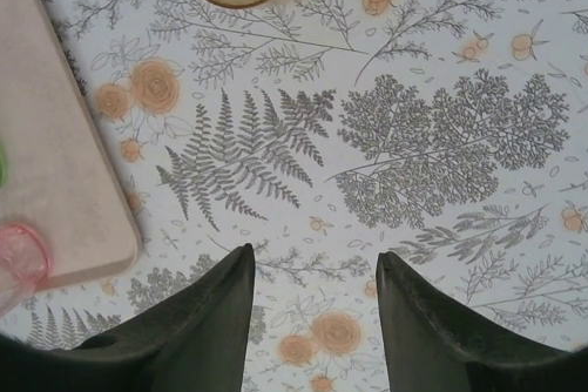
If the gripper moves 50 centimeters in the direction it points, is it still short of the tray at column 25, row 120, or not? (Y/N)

N.

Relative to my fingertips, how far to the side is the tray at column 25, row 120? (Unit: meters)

Left by 0.244 meters.

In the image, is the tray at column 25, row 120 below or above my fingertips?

Above.

